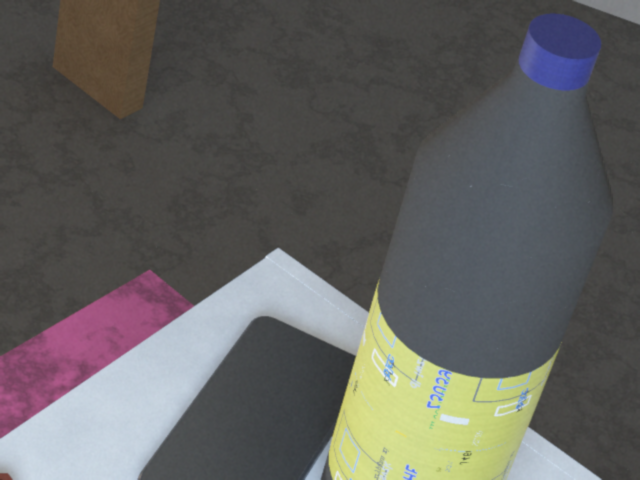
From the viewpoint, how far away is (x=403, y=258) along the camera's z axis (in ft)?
2.627

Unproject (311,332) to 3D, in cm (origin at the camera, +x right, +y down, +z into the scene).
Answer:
(-0.5, 5.2, 103.3)

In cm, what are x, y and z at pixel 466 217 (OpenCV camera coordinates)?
(6.1, -0.9, 76.1)

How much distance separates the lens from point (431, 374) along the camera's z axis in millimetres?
815

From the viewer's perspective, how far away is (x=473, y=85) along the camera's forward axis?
334.9 centimetres

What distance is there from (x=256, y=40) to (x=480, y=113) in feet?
8.486

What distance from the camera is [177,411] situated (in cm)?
97.1

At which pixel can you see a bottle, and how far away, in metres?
(481,274), 0.771 metres

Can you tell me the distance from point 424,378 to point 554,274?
0.274ft

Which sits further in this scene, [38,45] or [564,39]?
[38,45]

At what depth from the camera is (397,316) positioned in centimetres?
81.5

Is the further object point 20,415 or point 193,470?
point 20,415

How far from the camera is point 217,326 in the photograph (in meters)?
1.022

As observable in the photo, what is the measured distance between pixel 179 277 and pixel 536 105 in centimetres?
211.8

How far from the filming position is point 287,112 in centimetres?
318.8

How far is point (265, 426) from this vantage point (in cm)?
96.4

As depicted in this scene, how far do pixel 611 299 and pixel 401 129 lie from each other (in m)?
0.494

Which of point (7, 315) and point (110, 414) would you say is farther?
point (7, 315)
